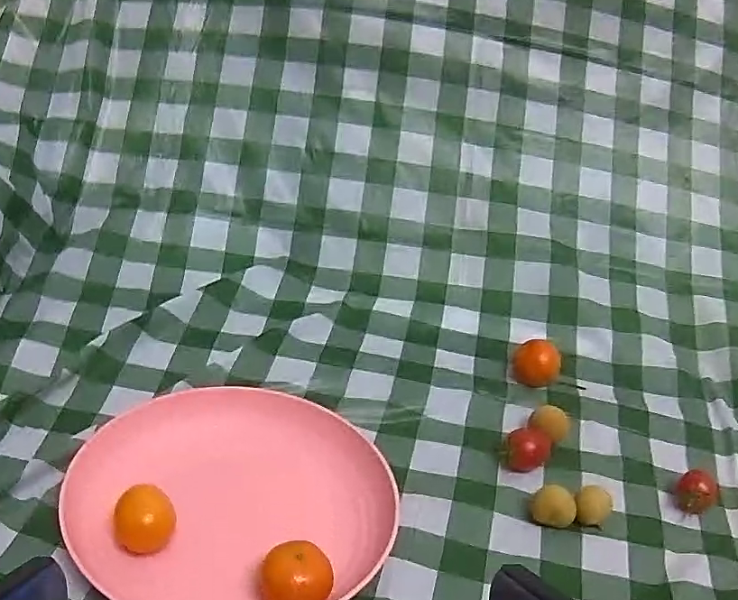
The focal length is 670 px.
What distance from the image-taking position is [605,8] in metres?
0.637

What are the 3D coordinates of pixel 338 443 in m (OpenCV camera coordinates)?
(-0.019, 0.092, 0.427)

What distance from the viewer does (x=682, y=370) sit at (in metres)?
0.552

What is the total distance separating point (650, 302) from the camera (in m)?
0.599

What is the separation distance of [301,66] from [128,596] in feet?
1.711

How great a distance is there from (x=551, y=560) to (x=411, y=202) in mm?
372

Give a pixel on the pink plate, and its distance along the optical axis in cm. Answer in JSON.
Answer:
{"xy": [230, 454], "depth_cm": 42.0}

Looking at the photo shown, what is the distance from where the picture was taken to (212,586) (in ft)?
1.087

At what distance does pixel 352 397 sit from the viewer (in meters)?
0.493

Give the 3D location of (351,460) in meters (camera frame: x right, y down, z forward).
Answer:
(-0.010, 0.100, 0.416)

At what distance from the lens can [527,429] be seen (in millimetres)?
456

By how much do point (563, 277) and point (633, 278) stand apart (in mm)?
74

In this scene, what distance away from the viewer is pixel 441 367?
53.8 cm

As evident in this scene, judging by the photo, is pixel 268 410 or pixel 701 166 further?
pixel 701 166

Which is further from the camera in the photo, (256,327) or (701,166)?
(701,166)

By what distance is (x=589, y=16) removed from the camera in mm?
640

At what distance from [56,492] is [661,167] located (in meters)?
0.620

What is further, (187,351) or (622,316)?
(622,316)
